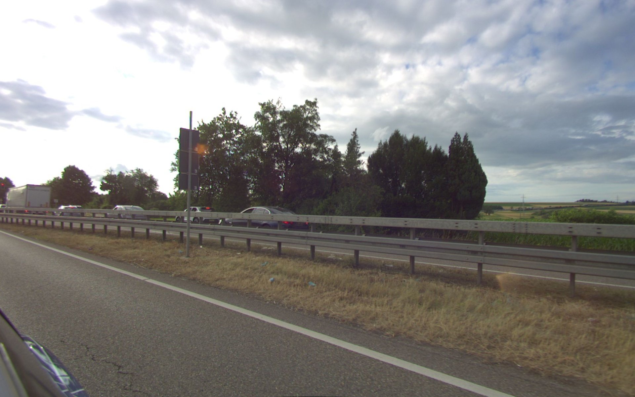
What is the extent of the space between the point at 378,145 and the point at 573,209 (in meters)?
75.7

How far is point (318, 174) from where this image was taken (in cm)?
2548

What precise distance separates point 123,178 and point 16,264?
46.8m

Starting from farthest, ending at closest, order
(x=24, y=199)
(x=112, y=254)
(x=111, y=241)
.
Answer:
(x=24, y=199), (x=111, y=241), (x=112, y=254)

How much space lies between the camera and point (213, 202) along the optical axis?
108ft

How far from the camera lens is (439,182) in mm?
24972

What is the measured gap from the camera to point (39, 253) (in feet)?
32.3

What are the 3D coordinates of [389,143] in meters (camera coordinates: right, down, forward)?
(6.44, -4.38, 27.53)

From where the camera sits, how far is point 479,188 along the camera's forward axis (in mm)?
23340

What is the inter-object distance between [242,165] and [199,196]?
32.8 ft

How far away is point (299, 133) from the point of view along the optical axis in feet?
91.8

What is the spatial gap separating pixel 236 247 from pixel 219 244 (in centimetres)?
57

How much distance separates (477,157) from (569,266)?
70.3 ft

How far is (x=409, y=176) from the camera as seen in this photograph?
1003 inches

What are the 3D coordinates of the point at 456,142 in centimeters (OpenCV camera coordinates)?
(1116, -415, 2558)

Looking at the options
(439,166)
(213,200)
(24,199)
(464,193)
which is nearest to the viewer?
(464,193)

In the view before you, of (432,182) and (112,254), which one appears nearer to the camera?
(112,254)

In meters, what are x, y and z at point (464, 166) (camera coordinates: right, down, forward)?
(11.02, -2.19, 23.88)

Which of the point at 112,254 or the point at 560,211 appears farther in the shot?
the point at 560,211

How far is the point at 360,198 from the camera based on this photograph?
22190mm

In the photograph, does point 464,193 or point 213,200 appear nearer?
point 464,193

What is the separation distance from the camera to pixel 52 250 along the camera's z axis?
1054 centimetres

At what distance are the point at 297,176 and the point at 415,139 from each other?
999 cm
